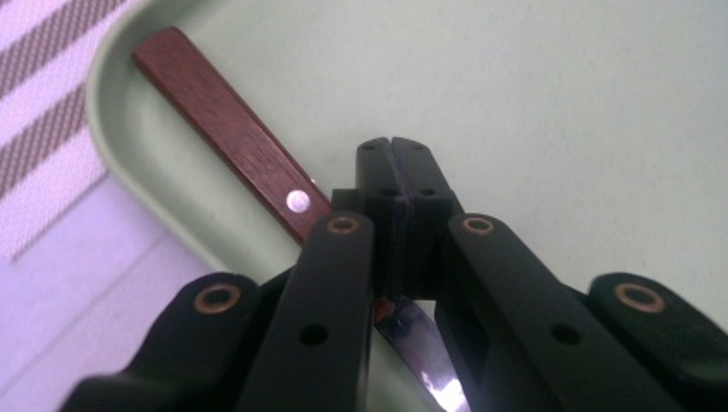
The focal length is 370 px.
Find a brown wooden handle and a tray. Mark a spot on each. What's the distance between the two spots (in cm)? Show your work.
Brown wooden handle: at (232, 131), depth ≈ 10.5 cm
Tray: at (557, 103), depth ≈ 11.9 cm
Difference across the image ≈ 10.0 cm
Depth difference = 11.9 − 10.5 = 1.4 cm
Straight-line distance = √(difference across the image² + depth difference²) = √(10.0² + 1.4²) = 10.1 cm
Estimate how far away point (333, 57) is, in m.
0.114
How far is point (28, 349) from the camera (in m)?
0.099
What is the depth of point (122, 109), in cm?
10.4
